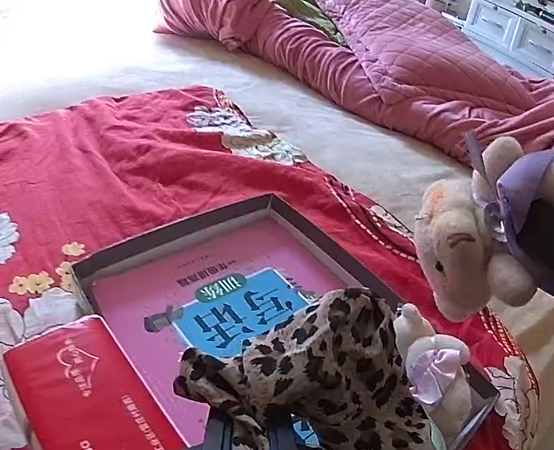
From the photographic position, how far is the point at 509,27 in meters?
1.665

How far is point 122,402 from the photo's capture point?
190 millimetres

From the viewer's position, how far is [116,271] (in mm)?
354

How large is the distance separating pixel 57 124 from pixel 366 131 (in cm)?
51.0

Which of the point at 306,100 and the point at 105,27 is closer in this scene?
the point at 306,100

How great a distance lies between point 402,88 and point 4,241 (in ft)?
2.233

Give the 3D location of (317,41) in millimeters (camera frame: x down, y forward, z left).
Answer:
(-411, 879, -92)

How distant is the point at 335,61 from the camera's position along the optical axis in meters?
0.829

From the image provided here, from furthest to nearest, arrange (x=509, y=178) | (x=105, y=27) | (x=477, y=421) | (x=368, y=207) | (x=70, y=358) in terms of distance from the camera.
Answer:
1. (x=105, y=27)
2. (x=368, y=207)
3. (x=477, y=421)
4. (x=70, y=358)
5. (x=509, y=178)

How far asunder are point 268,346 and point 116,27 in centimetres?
130.7

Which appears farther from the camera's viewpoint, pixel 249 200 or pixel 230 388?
pixel 249 200

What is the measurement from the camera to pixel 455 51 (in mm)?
836

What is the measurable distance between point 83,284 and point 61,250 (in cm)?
7.4

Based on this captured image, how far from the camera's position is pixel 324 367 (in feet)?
0.344

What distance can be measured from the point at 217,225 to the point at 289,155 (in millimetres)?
212

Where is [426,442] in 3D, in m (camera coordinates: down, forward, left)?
(0.065, 0.113, -0.048)

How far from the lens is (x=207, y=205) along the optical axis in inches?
18.28

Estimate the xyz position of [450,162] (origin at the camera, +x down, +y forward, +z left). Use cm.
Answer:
(-11.7, 69.0, -30.0)

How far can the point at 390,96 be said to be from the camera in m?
0.734

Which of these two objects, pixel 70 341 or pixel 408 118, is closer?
pixel 70 341

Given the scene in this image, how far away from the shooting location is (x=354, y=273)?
0.393 m

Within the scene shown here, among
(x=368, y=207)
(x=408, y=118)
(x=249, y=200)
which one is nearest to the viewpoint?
(x=249, y=200)

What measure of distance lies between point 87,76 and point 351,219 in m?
0.627
